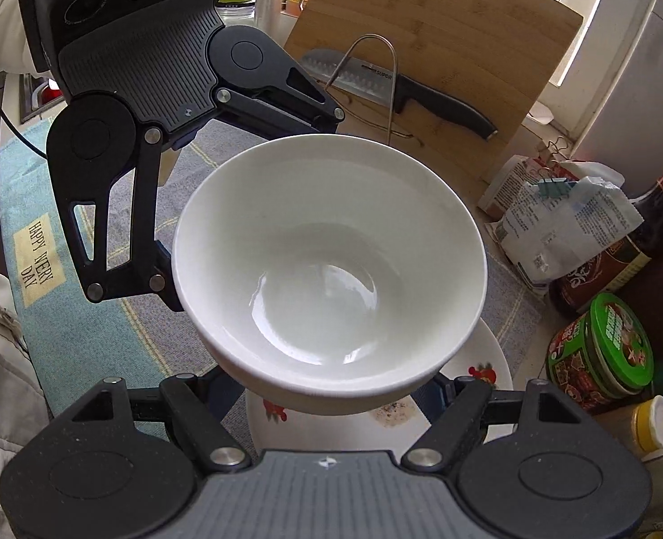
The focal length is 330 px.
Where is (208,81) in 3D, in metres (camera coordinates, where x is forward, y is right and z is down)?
(0.128, -0.055, -0.086)

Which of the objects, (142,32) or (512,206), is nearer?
(142,32)

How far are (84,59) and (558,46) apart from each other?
0.400 m

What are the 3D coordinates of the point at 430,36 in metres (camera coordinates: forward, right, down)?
(0.311, 0.117, -0.275)

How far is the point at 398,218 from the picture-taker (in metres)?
0.134

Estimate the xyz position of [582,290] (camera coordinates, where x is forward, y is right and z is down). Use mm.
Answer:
(281, 265, 19)

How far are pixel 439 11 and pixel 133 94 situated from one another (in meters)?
0.363

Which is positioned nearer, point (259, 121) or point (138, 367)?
point (259, 121)

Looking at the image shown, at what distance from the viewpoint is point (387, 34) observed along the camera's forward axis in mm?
338

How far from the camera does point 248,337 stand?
116mm

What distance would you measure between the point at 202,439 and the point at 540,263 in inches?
13.53

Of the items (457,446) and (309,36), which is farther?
(309,36)

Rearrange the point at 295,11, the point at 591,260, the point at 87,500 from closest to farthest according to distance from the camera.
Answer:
the point at 87,500
the point at 591,260
the point at 295,11

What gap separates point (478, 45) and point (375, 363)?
1.186ft

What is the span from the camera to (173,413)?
0.070 m

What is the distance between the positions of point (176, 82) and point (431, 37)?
0.328m

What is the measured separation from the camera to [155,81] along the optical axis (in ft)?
0.368

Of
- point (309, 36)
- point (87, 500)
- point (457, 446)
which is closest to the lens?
point (87, 500)

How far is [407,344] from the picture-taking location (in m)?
0.114

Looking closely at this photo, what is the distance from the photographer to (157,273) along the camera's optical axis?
0.408 feet

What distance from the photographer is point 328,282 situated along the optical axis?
0.458ft

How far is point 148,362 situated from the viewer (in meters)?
0.217
